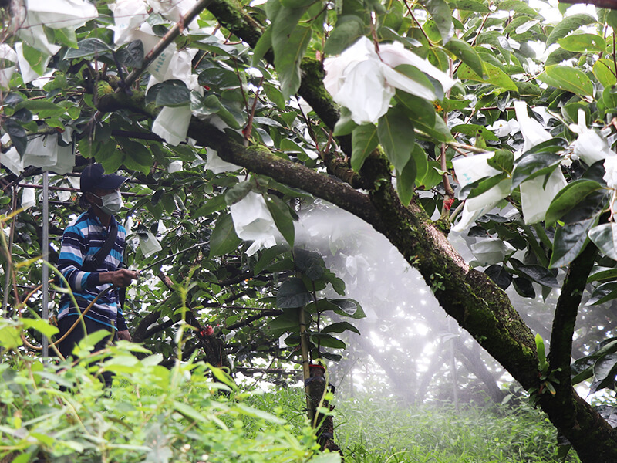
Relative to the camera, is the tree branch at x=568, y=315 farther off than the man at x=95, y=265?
no

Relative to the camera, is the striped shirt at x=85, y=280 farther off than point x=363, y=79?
yes

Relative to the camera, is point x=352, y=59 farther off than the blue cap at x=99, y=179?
no

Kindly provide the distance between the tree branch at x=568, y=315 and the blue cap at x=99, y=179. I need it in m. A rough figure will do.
approximately 2.57 meters

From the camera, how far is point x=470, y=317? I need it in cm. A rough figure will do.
approximately 284 centimeters

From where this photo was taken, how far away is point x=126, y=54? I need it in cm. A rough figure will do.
approximately 304 centimeters

